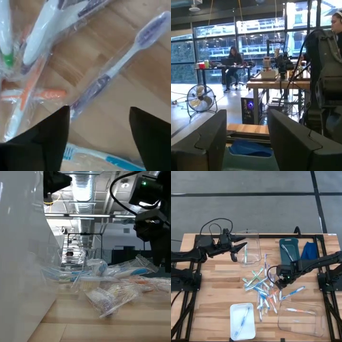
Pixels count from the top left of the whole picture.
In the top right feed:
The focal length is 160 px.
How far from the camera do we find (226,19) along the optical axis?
174.17 inches

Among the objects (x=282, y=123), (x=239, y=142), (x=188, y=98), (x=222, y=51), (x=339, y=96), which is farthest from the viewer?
(x=222, y=51)

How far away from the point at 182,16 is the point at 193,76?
177.2 centimetres

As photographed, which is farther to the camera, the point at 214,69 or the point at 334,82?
the point at 214,69

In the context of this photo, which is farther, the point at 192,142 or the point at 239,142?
the point at 239,142

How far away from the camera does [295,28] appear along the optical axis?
13.720 feet

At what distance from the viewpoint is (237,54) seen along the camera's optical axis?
4.240m

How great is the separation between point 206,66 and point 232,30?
1257 millimetres

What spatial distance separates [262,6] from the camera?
418.1 cm

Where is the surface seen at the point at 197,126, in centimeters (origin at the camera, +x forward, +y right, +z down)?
(273.0, -102.6, 71.7)

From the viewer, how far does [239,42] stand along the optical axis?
4497 mm

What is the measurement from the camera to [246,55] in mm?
4529

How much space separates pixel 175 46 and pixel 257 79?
3.880 m

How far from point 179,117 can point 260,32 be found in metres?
2.879

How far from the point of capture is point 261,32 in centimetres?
434.1

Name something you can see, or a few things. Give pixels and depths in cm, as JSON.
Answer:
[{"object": "floor fan", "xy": [199, 99], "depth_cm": 329.5}]

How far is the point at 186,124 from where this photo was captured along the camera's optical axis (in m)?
2.802

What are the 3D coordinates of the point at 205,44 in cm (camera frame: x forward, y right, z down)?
(467.6, -151.1, -119.8)
